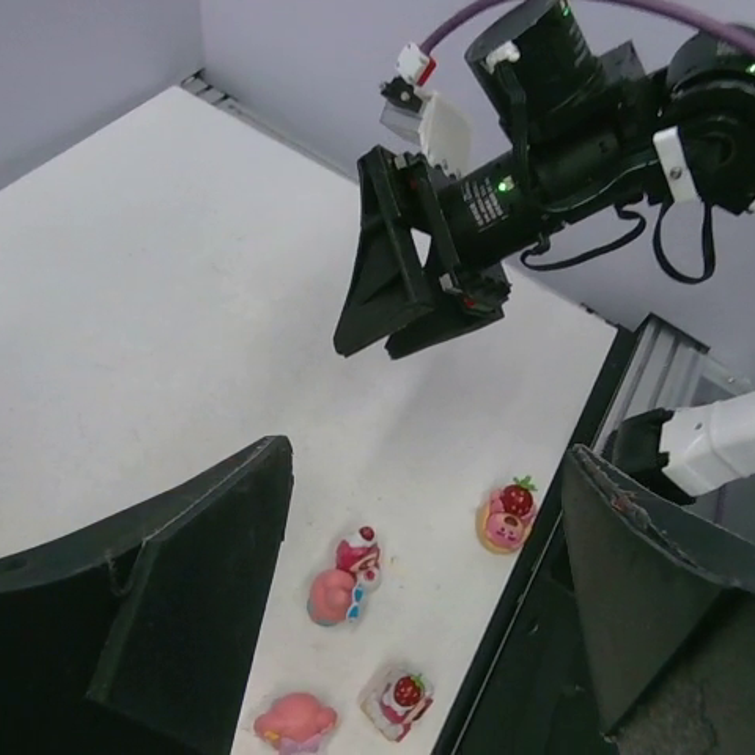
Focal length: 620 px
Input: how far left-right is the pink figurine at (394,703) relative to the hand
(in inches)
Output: About 1.3 inches to the left.
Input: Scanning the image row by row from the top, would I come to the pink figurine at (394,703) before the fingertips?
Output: No.
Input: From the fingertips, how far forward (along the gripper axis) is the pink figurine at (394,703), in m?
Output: The pink figurine at (394,703) is 0.025 metres ahead.
